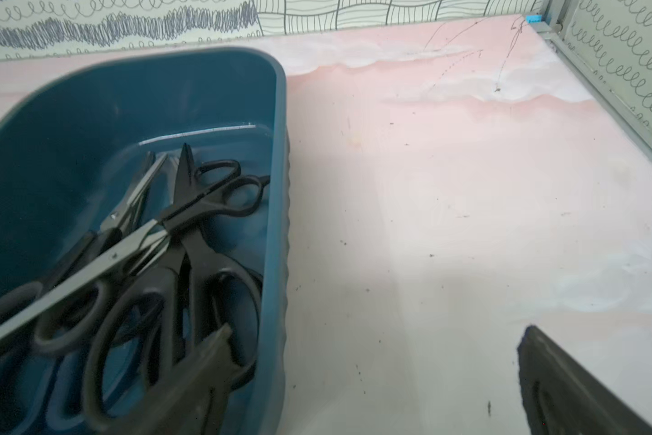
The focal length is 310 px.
Q1. How far is the dark teal storage box near [80, 118] laterally from where the fingertips are?
(1) 213 millimeters to the right
(2) 213 millimeters to the left
A1. 2

Q2. How far does the hand need to go straight ahead to be even with the dark teal storage box near [80, 118]?
(1) 46 millimeters
(2) 83 millimeters
(3) 150 millimeters
A2. 3

